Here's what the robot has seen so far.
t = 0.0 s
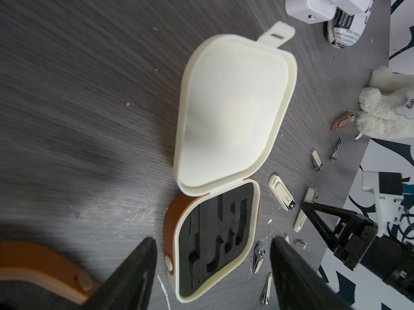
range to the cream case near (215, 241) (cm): 17.0
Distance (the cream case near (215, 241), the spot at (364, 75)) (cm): 48.2
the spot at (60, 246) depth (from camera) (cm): 10.5
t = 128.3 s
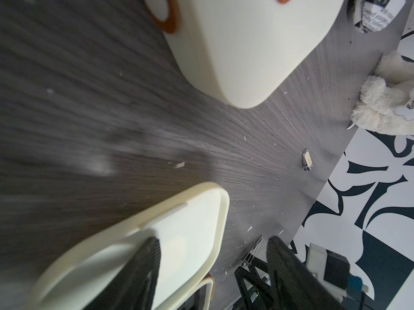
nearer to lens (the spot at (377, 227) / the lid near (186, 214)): lid near (186, 214)
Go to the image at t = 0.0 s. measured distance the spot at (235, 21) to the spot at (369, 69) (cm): 45.7
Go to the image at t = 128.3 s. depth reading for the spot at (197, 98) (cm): 9.3
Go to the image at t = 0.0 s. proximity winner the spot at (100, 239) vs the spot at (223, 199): spot at (100, 239)
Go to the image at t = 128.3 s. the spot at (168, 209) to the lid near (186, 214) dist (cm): 1.3
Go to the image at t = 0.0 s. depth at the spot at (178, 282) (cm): 14.7
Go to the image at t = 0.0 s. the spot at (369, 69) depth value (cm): 39.9
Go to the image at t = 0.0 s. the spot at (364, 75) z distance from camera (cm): 38.6
